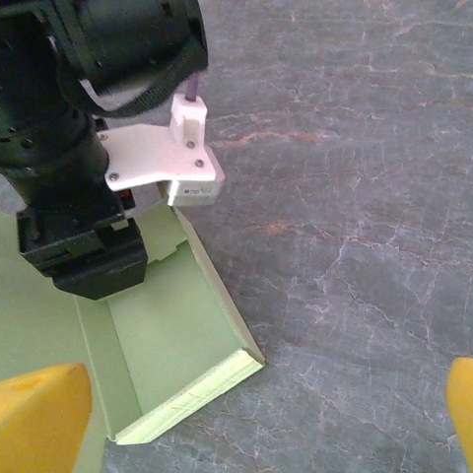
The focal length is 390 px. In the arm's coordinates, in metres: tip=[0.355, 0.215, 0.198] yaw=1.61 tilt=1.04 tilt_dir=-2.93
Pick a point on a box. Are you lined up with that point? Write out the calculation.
Box: at (172, 335)
Going straight down, the gripper lands at: (345, 435)
Error right in the image ≈ -0.128 m
Error up in the image ≈ 0.074 m
Image right, in the arm's axes = (cos(yaw), sin(yaw)) = (cos(1.61), sin(1.61)) = (-0.039, 0.999)
Image up, in the arm's axes = (-sin(yaw), cos(yaw)) = (-0.999, -0.039)
Move = error right × image right + error up × image up = -0.128 × (-0.039, 0.999) + 0.074 × (-0.999, -0.039) = (-0.069, -0.131) m
New position = tip + move = (0.355, 0.215) + (-0.069, -0.131) = (0.286, 0.084) m
Distance to move = √((-0.069)² + (-0.131)²) = 0.148 m
Lined up (within 0.02 m)? 0.148 ≥ 0.02, so no
